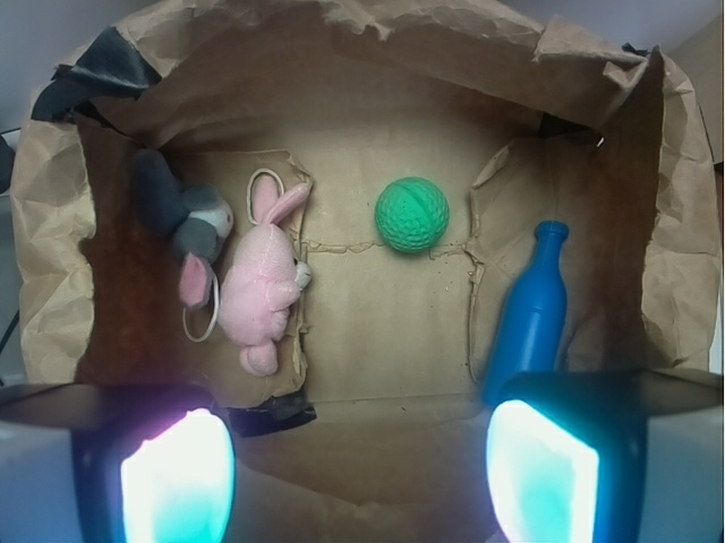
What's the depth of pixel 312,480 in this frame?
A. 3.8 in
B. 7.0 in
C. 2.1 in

B. 7.0 in

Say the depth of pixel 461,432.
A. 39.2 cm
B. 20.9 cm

B. 20.9 cm

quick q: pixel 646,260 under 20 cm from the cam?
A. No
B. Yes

B. Yes

